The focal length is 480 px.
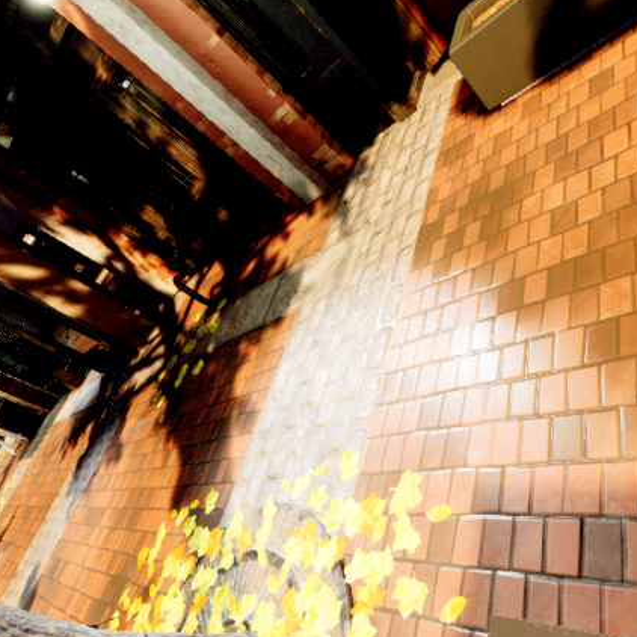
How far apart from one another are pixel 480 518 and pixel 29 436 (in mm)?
12473

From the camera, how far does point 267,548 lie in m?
2.67

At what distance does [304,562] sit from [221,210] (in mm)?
5243

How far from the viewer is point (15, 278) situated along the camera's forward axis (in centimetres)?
732

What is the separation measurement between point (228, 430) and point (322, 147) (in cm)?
300

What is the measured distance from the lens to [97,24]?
487cm

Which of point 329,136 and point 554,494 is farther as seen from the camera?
point 329,136

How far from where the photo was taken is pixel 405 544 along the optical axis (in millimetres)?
1941

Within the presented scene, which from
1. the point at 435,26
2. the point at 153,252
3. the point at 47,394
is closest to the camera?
the point at 435,26

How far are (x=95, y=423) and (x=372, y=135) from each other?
5.97 metres

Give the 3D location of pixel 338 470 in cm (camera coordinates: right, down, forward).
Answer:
(12, 83, 258)

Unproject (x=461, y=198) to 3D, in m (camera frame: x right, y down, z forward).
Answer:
(0.96, -0.79, 3.18)

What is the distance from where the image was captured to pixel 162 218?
7313 mm

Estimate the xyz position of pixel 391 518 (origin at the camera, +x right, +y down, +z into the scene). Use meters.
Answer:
(0.34, 0.92, 2.13)

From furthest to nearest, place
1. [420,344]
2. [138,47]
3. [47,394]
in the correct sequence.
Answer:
[47,394]
[138,47]
[420,344]

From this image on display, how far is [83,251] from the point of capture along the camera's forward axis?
799cm

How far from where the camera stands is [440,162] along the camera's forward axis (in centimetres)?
370

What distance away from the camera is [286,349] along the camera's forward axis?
3942mm

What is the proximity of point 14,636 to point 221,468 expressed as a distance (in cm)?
192

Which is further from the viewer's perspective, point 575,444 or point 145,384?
point 145,384

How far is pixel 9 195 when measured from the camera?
7.42 m

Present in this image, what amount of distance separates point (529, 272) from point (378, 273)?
4.26ft

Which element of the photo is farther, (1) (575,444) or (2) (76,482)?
(2) (76,482)
